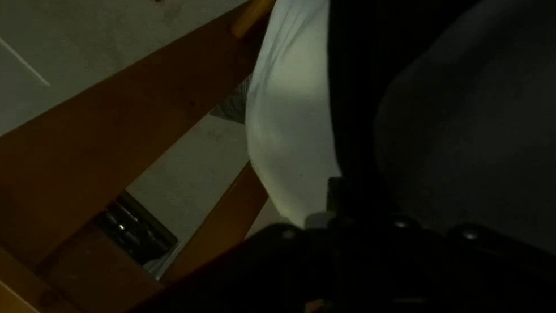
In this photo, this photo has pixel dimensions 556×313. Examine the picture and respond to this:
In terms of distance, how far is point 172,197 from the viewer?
1.581m

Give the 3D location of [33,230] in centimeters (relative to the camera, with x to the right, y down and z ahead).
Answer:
(-14.2, 4.3, 23.9)

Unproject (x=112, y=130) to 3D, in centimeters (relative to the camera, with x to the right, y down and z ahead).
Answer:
(-12.5, -1.9, 31.1)

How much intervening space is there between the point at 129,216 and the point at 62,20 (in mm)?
768

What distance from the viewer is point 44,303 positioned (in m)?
0.215

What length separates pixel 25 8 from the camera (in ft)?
4.050

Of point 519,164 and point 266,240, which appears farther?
point 519,164

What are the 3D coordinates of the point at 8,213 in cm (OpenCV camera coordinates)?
(-15.4, 3.2, 23.4)

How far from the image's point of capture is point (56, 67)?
1.252 meters

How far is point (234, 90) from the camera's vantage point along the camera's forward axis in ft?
1.556

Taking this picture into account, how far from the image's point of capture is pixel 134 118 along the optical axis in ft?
1.086

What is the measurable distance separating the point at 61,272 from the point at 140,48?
1.090 m

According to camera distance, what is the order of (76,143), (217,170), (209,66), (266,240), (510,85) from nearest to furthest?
(266,240) → (510,85) → (76,143) → (209,66) → (217,170)

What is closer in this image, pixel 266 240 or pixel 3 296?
pixel 266 240

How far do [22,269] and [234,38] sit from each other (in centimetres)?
35.0

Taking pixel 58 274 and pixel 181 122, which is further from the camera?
pixel 181 122

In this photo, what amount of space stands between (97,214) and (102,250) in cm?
2.5

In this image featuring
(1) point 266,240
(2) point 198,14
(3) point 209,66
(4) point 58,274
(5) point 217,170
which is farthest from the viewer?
(5) point 217,170

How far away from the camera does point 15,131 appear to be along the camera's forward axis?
260mm

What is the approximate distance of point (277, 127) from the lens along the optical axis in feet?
0.994

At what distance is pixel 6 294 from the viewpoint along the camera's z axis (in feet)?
0.690

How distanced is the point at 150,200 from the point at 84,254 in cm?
143.6

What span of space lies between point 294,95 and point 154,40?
3.326ft
